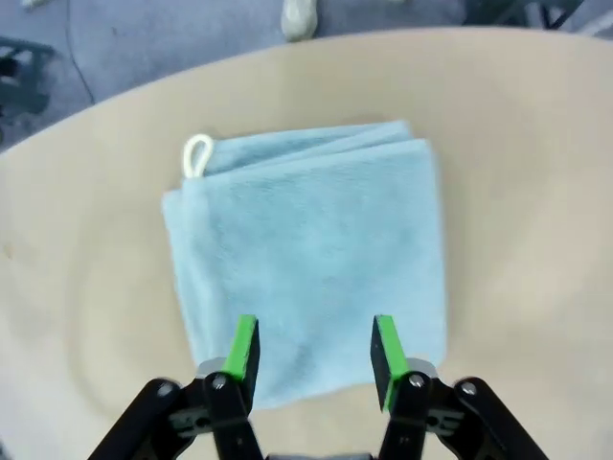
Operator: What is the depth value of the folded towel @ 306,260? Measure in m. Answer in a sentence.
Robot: It's about 0.243 m away.
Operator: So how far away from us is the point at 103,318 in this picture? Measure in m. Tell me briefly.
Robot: Estimated at 0.270 m.
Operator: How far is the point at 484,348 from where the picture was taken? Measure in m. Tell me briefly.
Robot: Depth: 0.249 m.
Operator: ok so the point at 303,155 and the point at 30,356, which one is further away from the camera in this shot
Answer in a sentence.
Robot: The point at 30,356 is the more distant one.
